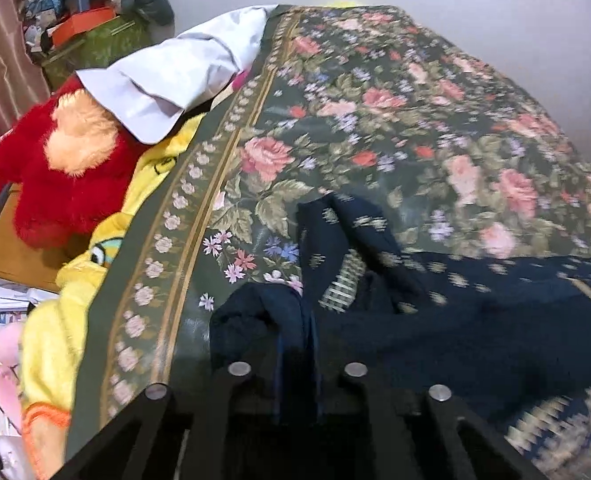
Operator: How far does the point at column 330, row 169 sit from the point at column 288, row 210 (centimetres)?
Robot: 6.0 cm
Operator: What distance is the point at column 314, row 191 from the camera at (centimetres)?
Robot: 20.8 cm
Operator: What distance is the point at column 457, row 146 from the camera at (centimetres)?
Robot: 23.1 cm
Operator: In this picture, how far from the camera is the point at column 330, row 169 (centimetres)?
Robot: 22.6 cm
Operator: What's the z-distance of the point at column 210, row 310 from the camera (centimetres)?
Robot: 14.4 cm
